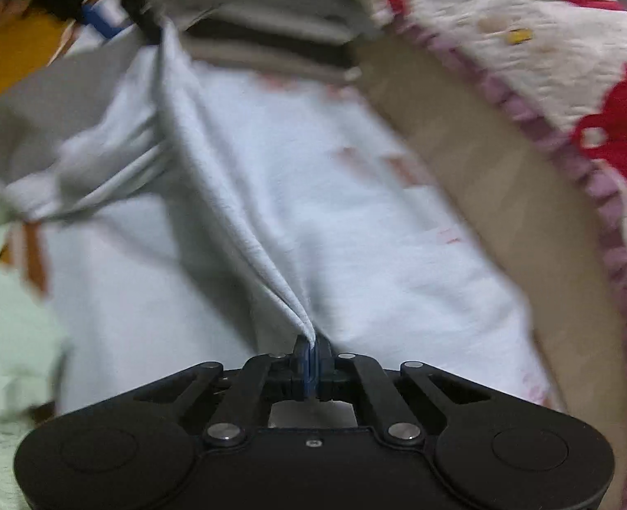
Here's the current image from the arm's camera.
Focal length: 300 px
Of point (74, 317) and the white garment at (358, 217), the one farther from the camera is the white garment at (358, 217).
